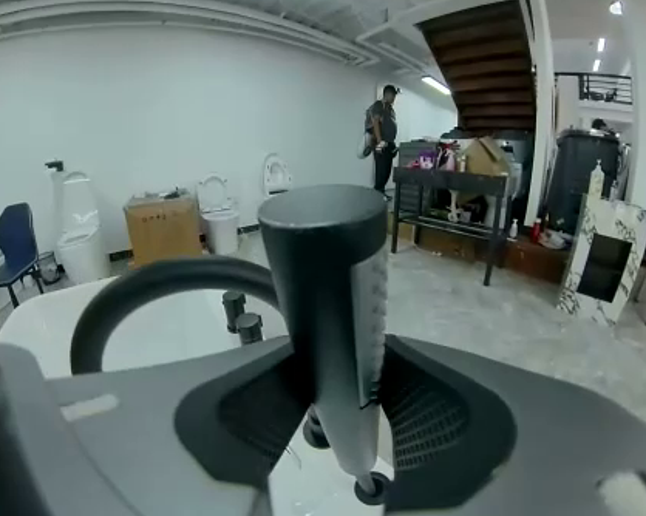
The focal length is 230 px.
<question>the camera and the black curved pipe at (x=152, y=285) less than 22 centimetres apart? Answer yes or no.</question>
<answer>yes</answer>
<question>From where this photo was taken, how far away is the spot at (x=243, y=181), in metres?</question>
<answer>approximately 2.821 metres</answer>
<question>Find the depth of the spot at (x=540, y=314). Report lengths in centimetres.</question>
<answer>approximately 122.1 centimetres</answer>
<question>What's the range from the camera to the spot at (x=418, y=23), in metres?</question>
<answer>approximately 1.888 metres</answer>
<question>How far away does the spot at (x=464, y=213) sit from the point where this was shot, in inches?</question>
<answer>approximately 83.6 inches</answer>
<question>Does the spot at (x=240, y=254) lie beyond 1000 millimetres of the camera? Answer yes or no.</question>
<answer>yes</answer>
